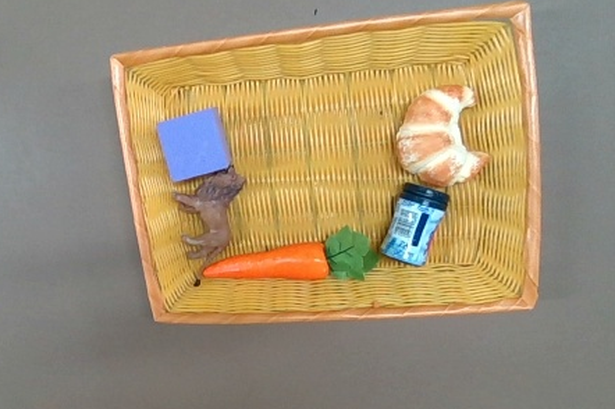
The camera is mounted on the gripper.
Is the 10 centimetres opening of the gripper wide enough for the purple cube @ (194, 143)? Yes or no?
yes
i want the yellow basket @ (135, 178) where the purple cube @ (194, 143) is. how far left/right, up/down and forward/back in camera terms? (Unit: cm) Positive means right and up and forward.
(6.1, 3.2, -1.7)
